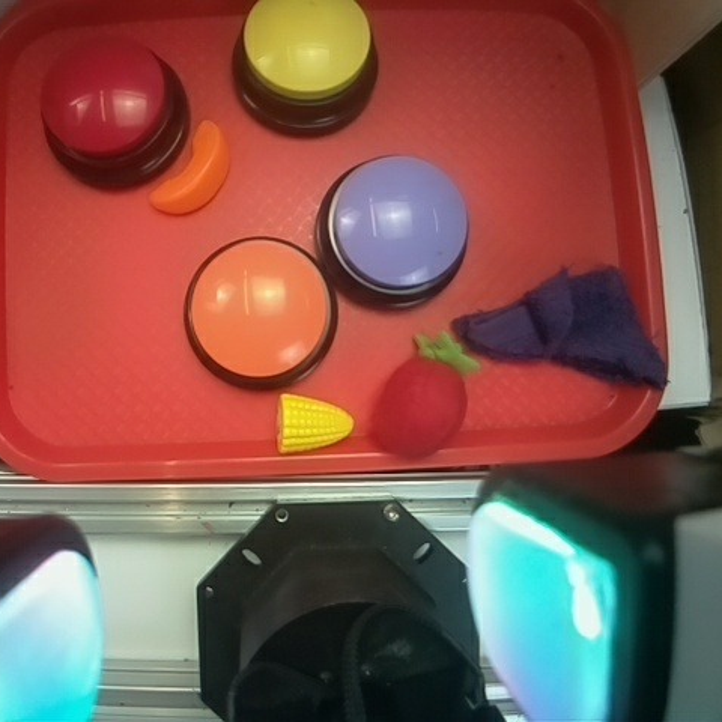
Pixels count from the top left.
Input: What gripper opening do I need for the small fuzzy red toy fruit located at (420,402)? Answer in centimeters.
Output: Best guess: 5 centimeters.
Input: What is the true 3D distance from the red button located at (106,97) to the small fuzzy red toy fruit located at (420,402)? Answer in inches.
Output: 9 inches
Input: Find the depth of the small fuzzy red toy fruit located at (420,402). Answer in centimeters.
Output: The camera is 26 centimeters from the small fuzzy red toy fruit located at (420,402).
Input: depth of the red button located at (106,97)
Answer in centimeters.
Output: Maybe 26 centimeters.
